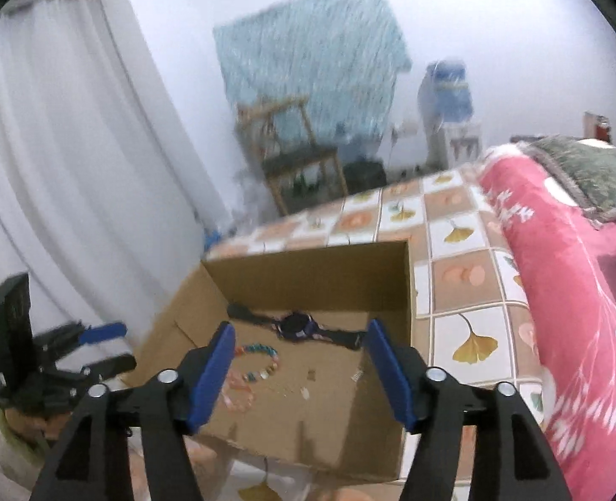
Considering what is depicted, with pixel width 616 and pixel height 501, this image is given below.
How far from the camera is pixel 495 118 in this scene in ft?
4.055

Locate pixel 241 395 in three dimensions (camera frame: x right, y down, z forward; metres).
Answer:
(-0.085, 0.186, 0.290)

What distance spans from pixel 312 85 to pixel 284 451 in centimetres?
190.6

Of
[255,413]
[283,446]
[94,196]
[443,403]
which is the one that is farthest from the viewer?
[94,196]

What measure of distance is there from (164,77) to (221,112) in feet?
1.841

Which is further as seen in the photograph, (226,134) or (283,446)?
(226,134)

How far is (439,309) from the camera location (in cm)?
29.0

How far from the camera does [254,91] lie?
65.06 inches

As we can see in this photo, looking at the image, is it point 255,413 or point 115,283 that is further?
point 115,283

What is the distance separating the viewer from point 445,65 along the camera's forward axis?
3.535 ft

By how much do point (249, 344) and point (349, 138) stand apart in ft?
5.391

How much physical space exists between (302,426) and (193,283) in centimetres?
24.8

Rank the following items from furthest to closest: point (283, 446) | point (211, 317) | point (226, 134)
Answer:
point (226, 134), point (211, 317), point (283, 446)

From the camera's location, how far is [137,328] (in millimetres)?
1179

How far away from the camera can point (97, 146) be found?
3.350ft

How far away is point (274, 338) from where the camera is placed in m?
0.356

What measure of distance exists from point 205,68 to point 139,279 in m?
1.544

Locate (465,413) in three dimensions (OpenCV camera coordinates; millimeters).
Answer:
(48, 48, 56)

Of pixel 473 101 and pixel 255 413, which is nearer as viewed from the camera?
pixel 255 413

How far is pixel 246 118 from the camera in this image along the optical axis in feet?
4.934

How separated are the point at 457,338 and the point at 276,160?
1400 mm

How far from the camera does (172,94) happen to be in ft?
4.096

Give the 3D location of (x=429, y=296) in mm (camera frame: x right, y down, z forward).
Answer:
(161, 60, 314)
